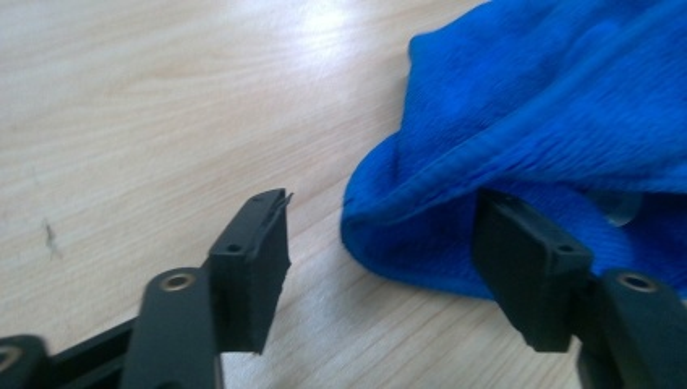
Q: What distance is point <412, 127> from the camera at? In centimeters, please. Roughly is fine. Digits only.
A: 12
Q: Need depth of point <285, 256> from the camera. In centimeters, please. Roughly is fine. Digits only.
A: 10
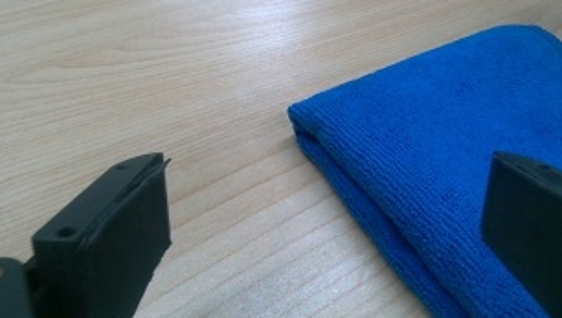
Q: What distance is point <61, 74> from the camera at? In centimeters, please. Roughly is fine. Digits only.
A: 20
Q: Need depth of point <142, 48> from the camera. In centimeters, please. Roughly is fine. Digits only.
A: 21
